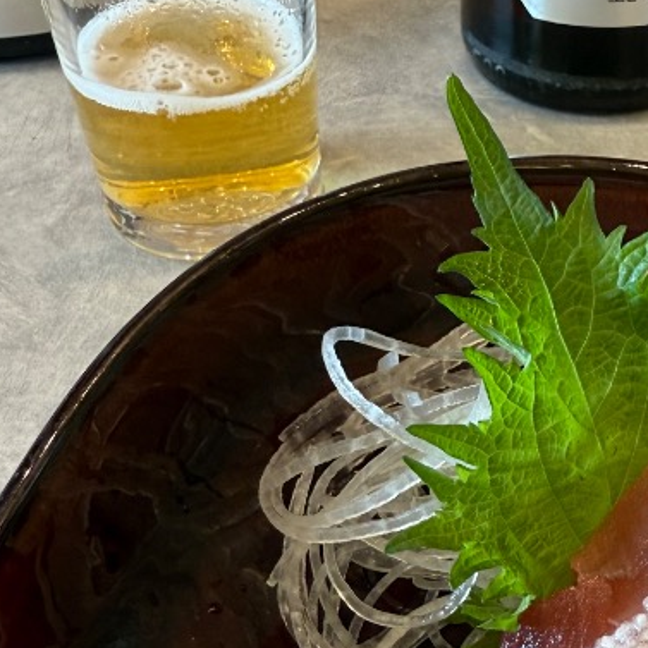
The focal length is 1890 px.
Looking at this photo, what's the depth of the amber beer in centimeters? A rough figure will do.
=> 40 cm
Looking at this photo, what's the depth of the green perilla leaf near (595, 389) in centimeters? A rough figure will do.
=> 31 cm
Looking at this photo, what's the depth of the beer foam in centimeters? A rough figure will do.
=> 41 cm
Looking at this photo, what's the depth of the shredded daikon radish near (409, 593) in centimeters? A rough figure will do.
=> 34 cm
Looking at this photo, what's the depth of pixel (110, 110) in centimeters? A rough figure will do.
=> 41 cm
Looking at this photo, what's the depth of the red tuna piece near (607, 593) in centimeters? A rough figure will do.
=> 30 cm
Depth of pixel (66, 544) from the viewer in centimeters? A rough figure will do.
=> 30 cm
